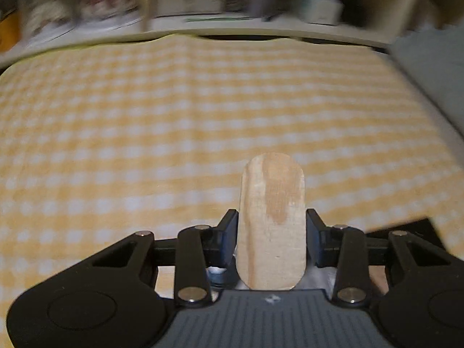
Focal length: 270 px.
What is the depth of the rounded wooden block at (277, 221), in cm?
14.1
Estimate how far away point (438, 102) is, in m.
0.559
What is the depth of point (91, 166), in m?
0.295
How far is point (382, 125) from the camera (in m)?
0.469
